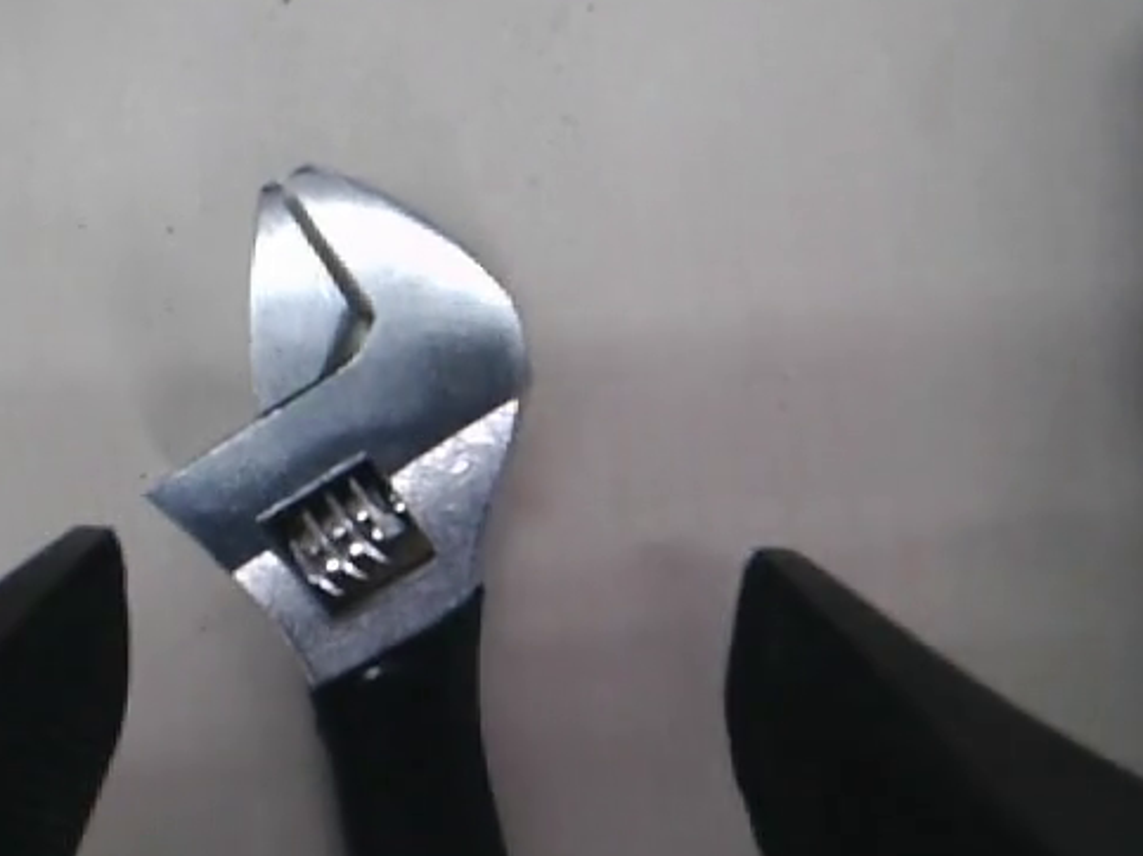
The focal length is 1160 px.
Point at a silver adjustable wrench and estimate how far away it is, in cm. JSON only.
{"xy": [344, 504], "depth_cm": 14.1}
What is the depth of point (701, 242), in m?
0.15
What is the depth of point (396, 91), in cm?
15.2
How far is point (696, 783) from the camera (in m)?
0.15
